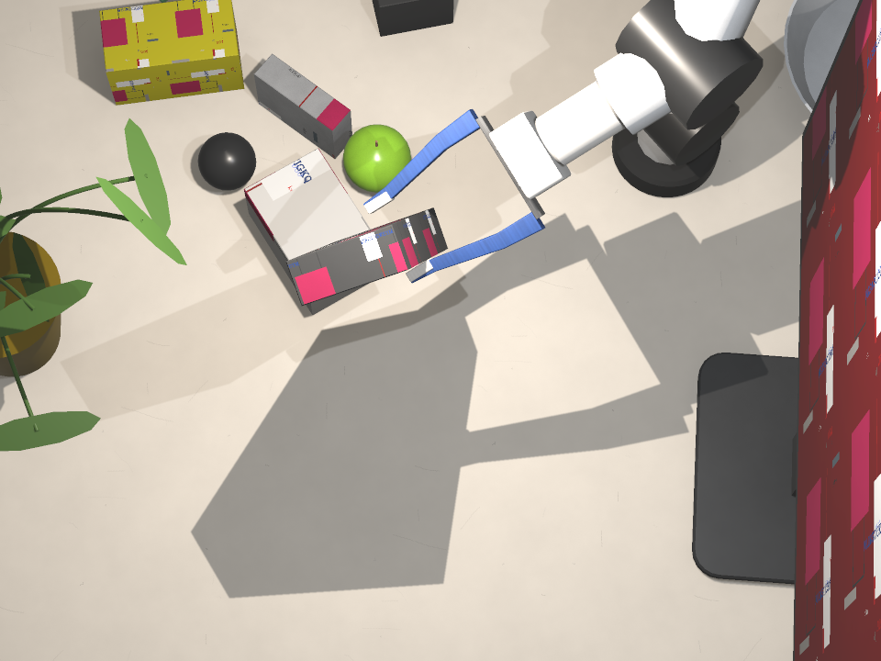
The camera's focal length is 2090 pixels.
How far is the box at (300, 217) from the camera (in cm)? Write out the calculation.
Real size ~ 9.1 cm
Opposite edges: (265, 240), (344, 190)
Size in the image = sqrt((344 - 265)**2 + (240 - 190)**2) = 93 px
Distance = focal length * real size / size in the image = 2090 * 9.1 / 93 = 204.5 cm
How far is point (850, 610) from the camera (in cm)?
158.5
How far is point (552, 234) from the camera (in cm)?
205.6
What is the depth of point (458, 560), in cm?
195.0
